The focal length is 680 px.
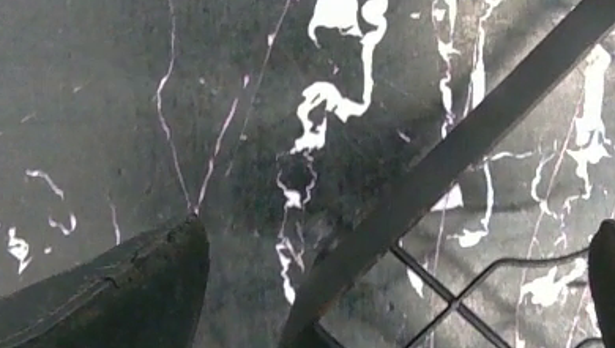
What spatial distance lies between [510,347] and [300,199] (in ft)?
0.27

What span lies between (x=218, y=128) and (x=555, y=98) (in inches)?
4.07

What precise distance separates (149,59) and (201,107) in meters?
0.02

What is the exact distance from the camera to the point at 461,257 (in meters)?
0.21

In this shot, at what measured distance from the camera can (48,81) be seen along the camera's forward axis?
21.8 cm

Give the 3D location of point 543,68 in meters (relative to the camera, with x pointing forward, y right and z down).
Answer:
(0.190, 0.069, -0.031)

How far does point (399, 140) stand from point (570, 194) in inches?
2.19

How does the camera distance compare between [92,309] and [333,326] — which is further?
[333,326]

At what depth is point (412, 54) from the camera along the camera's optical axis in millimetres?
202

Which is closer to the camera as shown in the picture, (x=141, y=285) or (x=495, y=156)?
(x=141, y=285)

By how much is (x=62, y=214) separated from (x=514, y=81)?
146 mm

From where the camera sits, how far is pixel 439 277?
0.701 feet

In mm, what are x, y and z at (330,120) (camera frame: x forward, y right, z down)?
(209, 8, -16)

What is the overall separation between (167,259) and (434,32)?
11.1 centimetres

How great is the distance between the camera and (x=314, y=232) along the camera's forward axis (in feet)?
0.71

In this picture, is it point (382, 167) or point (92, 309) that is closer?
point (92, 309)

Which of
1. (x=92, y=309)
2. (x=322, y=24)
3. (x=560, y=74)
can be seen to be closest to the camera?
(x=92, y=309)

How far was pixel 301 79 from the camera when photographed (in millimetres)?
208

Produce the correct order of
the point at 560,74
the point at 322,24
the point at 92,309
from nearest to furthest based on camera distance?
the point at 92,309 → the point at 560,74 → the point at 322,24

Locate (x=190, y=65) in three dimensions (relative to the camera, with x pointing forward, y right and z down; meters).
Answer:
(0.212, -0.034, -0.033)

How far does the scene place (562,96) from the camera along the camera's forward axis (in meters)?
0.20

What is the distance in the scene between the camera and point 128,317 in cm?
11.3

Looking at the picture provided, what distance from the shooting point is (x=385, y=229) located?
0.670ft
